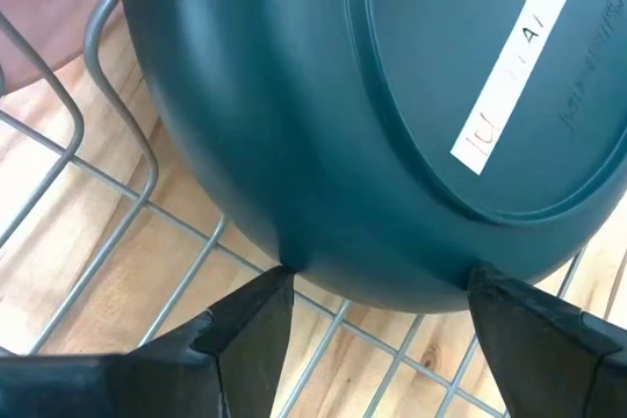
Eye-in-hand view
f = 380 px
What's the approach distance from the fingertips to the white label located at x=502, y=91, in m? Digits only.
0.018

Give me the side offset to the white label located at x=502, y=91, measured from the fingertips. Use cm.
3.5 right

